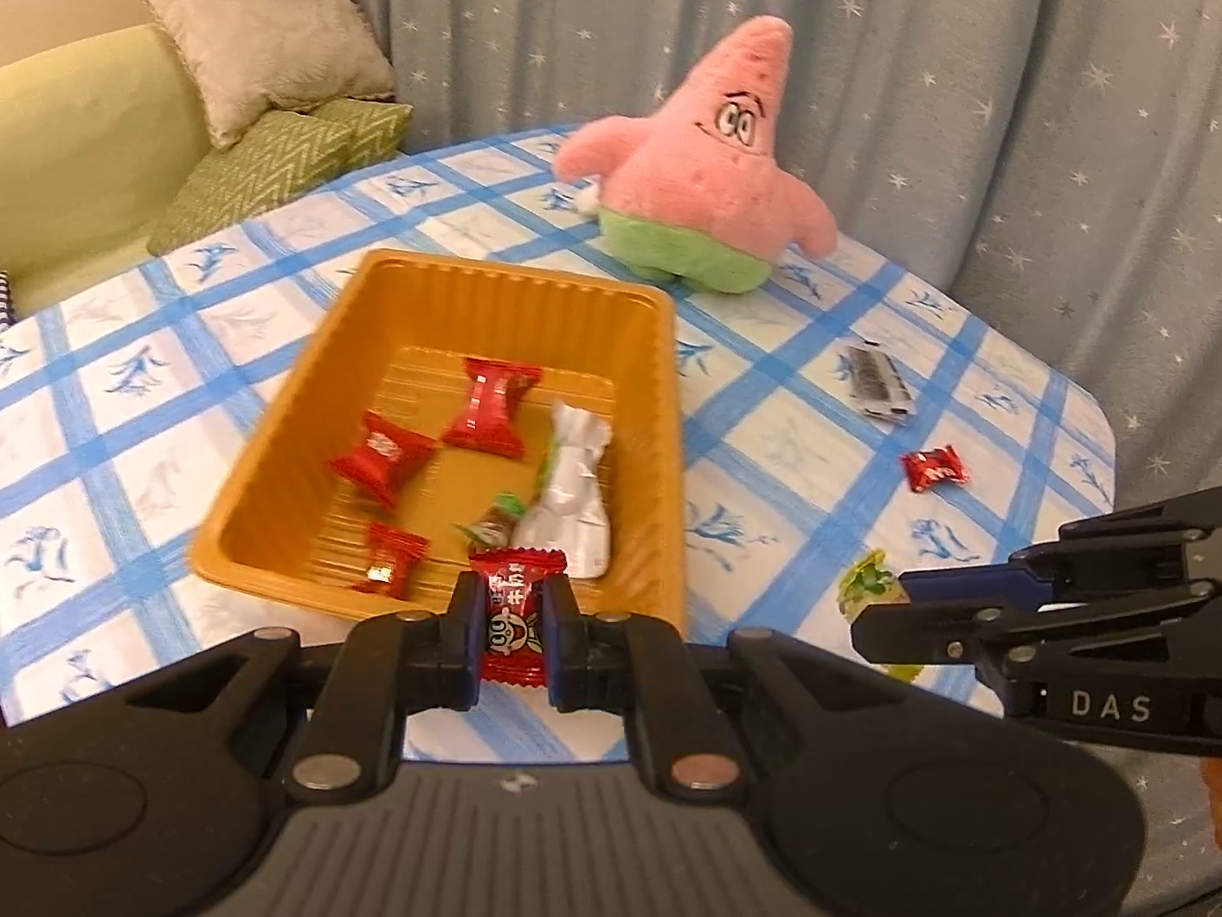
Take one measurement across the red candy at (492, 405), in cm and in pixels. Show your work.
Physical size ≈ 5.7 cm
Opposite edges: (482, 450), (502, 362)
Apparent size = √((502 - 482)² + (450 - 362)²) = 90 px
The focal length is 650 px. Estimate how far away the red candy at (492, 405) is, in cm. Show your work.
Depth = focal length × physical size / apparent size = 650 × 5.7 / 90 = 41.2 cm
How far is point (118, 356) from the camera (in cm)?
43.4
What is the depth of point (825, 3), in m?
0.62
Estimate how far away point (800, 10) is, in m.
0.63
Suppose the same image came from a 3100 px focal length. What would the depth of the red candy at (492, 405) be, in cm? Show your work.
Depth = focal length × physical size / apparent size = 3100 × 5.7 / 90 = 196.3 cm
